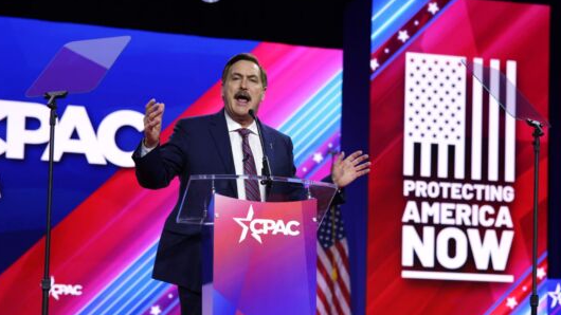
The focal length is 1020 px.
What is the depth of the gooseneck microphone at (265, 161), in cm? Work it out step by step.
Edges: (252, 109), (268, 186)
Physical size across the view ≈ 24.0 cm
Apparent size = √((268 - 252)² + (186 - 109)²) = 79 px
Distance = focal length × physical size / apparent size = 1020 × 24.0 / 79 = 309.9 cm
